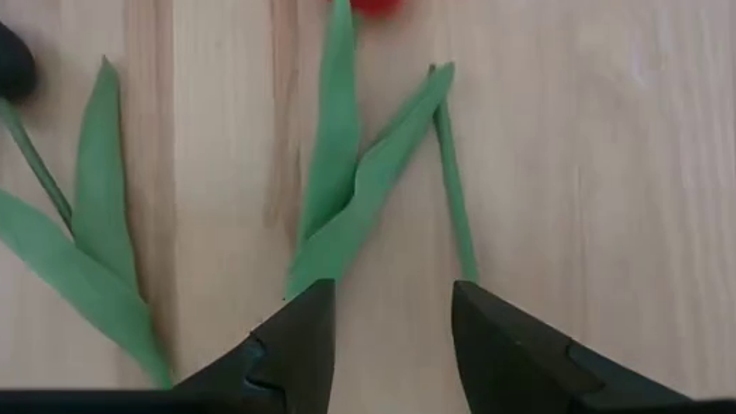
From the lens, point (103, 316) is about 0.153 meters away.
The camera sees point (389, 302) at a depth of 0.154 meters.
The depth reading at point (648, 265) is 0.146 meters.
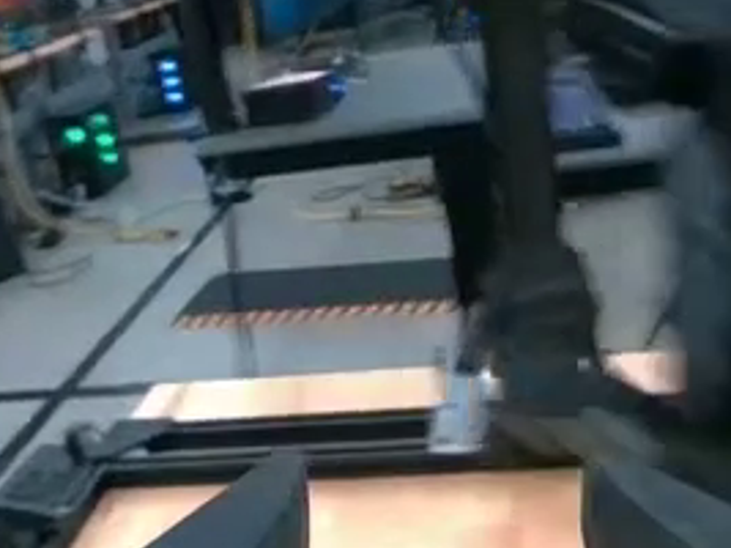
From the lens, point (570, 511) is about 0.625 meters away.
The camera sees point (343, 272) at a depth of 3.510 meters.
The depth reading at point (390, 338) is 2.884 meters.
